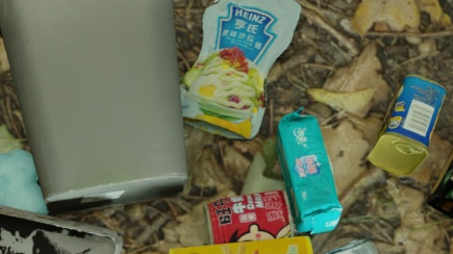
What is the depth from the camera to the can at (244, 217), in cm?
107.8
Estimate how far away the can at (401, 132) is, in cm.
110.0
